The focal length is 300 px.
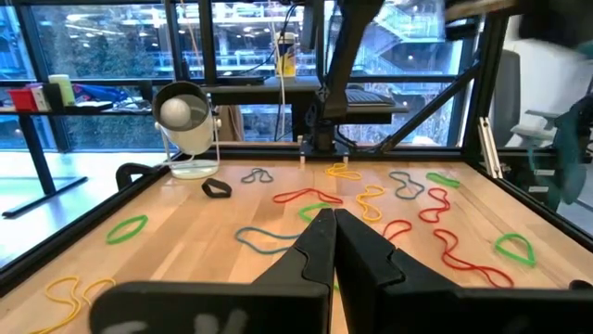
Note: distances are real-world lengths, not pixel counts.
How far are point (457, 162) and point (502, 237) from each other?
0.344 meters

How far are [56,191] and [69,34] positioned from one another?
1.464 meters

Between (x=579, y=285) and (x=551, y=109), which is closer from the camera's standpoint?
(x=579, y=285)

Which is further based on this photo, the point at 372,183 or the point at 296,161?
the point at 296,161

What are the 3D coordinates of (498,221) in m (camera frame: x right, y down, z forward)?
(0.315, 0.081, 0.472)

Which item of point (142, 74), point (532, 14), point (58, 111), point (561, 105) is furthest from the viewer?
point (142, 74)

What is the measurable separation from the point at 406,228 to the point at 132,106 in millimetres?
2104

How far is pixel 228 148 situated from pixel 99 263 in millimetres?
482

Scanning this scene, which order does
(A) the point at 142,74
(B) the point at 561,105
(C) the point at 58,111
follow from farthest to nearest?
1. (A) the point at 142,74
2. (C) the point at 58,111
3. (B) the point at 561,105

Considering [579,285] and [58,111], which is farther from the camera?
[58,111]

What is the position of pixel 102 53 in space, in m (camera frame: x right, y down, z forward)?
(-1.863, -1.107, 2.810)

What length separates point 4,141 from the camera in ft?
10.597

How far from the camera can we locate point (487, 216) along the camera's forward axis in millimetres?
485

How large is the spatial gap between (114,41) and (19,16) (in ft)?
2.520

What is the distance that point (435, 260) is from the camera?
382 millimetres

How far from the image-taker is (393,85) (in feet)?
8.961

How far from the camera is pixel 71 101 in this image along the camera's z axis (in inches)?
79.02

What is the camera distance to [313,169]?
0.700m

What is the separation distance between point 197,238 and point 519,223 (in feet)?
1.616

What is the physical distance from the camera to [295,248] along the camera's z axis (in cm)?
7.4

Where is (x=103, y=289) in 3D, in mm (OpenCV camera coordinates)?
(-221, 134, 334)

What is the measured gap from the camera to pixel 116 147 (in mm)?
3420

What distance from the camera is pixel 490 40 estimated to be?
25.17 inches
